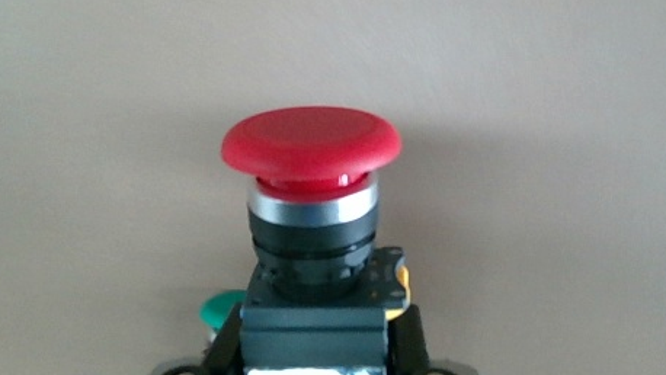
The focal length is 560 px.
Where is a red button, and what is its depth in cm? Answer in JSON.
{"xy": [306, 151], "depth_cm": 12.4}
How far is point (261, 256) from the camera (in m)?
0.133
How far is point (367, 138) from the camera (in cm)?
13.0
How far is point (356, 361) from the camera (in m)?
0.129
